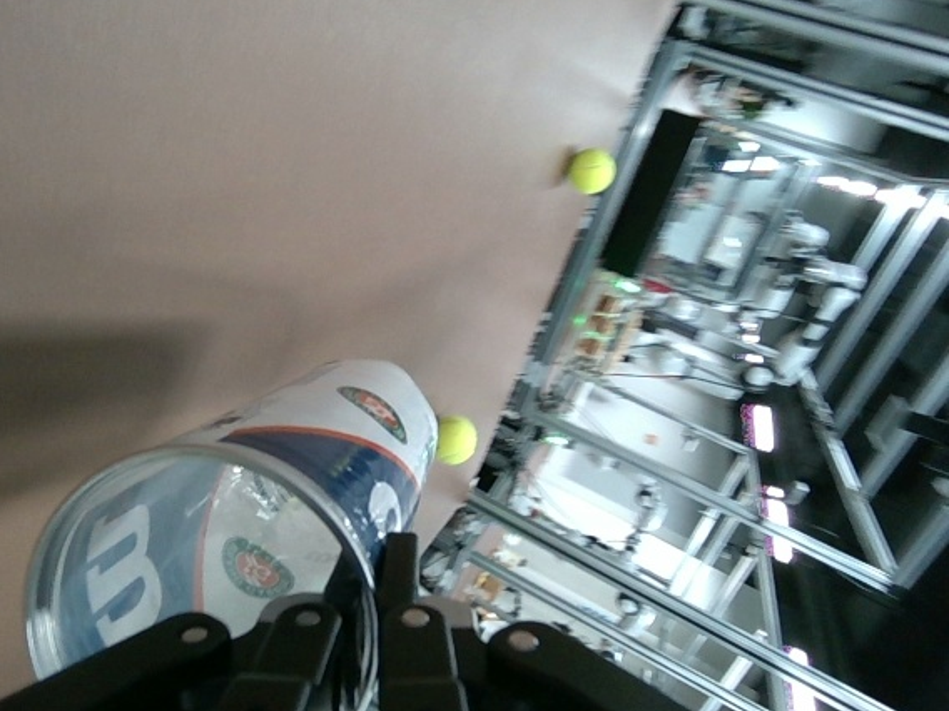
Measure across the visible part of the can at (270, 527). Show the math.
True span: about 7.8 cm
Edge pixels: (68, 498), (382, 544)
Span in pixels = sqrt((382 - 68)^2 + (544 - 498)^2) = 317 px
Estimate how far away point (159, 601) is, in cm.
20.2
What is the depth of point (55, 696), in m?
0.09
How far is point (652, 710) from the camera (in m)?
0.09
